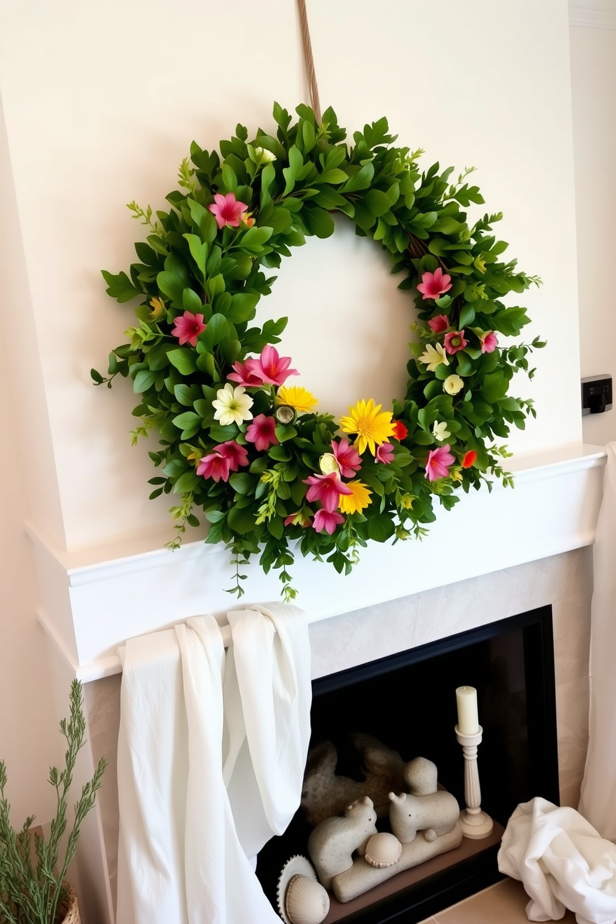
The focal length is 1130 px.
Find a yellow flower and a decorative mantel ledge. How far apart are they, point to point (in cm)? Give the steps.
Yellow flower: at (367, 425), depth ≈ 171.7 cm
Decorative mantel ledge: at (382, 574), depth ≈ 190.3 cm
Difference across the image ≈ 24.8 cm
Depth difference = 190.3 − 171.7 = 18.6 cm
Distance = √(difference across the image² + depth difference²) = √(24.8² + 18.6²) = 31.0 cm
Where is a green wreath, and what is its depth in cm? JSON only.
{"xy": [246, 377], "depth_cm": 165.5}
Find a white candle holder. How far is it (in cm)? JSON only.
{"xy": [473, 789], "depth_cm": 218.2}
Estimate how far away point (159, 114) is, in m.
1.710
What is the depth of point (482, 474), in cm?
192.0
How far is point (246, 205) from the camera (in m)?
1.677
